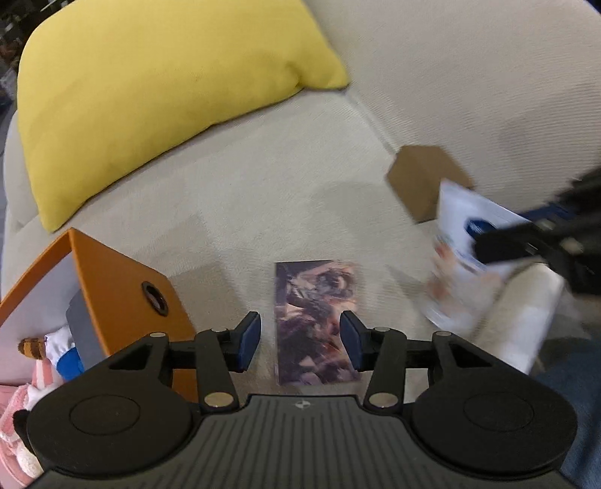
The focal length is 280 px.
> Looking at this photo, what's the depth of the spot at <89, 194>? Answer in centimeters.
25.3
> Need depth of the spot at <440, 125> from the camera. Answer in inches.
9.3
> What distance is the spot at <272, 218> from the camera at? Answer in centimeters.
24.1
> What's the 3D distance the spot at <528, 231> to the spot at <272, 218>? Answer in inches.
7.7
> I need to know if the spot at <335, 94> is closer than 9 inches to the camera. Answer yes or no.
no
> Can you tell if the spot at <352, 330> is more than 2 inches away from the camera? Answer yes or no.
yes
